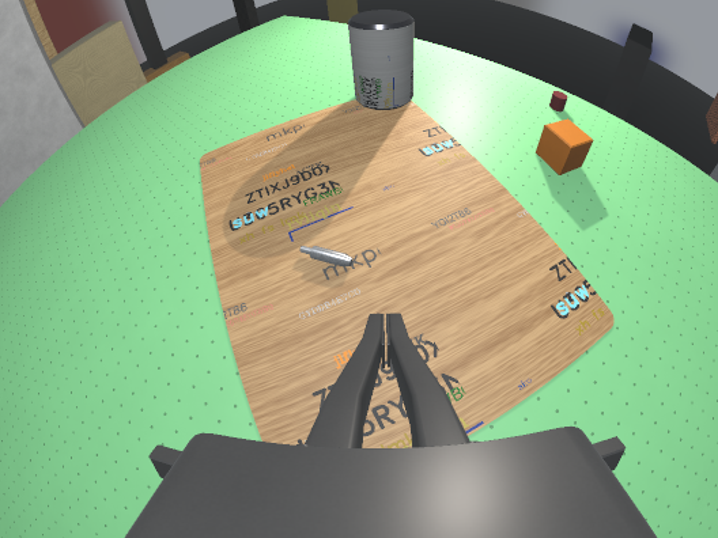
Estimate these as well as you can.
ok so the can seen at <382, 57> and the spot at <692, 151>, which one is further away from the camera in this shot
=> the spot at <692, 151>
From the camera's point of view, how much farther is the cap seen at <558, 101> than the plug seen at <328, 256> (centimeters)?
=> ~8.6 cm
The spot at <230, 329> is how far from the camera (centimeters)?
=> ~23.7 cm
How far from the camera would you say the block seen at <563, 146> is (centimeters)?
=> ~26.4 cm
